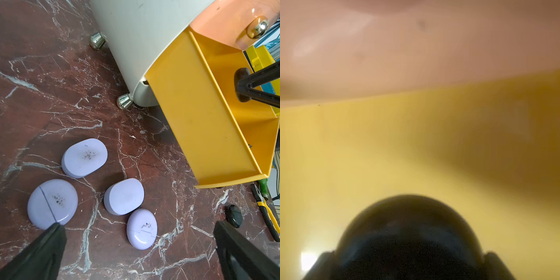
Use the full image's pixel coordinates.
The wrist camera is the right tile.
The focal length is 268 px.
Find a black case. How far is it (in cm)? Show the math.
Location: (407, 228)
Endpoints: (334, 277), (482, 272)
Size in pixels = √((482 − 334)² + (277 − 272)²) = 148 px
Physical size ≈ 4.2 cm
Depth = focal length × physical size ÷ size in pixels = 268 × 4.2 ÷ 148 = 7.6 cm
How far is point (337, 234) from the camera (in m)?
0.16
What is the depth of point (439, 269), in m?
0.07
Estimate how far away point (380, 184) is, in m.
0.16
